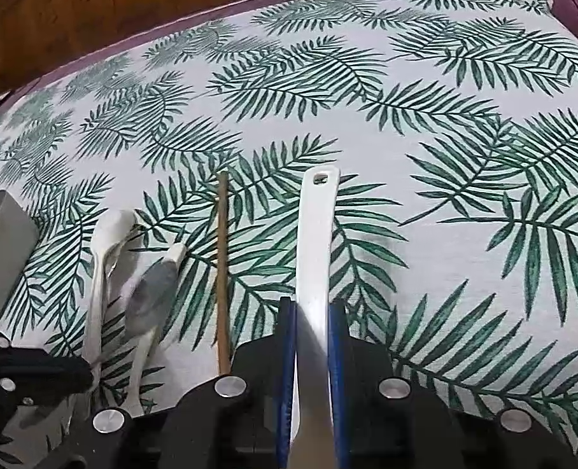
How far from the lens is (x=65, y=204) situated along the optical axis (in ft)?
1.13

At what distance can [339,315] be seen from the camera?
111 mm

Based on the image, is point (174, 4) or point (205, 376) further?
point (174, 4)

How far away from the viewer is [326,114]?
12.06 inches

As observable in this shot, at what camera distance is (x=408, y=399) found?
7.6 centimetres

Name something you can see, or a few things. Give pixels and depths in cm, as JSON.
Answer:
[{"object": "palm-leaf cloth", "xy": [473, 141], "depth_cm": 24.0}, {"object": "lifted metal spoon", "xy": [148, 294], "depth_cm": 23.6}, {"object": "white rice paddle", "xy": [316, 256], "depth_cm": 13.2}]

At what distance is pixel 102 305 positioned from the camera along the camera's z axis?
0.23m

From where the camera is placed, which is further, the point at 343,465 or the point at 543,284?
the point at 543,284

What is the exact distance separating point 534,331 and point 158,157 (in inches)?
12.63

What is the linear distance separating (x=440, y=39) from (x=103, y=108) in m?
0.44

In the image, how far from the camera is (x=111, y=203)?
317 mm

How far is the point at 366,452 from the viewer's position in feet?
0.22

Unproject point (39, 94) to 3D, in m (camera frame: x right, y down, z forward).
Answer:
(-0.581, -0.312, 0.731)

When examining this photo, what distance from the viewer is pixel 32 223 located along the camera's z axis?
0.32 meters

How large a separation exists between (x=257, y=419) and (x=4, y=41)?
220.1 cm

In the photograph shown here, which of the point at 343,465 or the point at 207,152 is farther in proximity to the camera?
the point at 207,152

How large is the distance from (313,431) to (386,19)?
45.5 centimetres

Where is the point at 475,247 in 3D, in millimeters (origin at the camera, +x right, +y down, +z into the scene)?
(97, 8, 190)
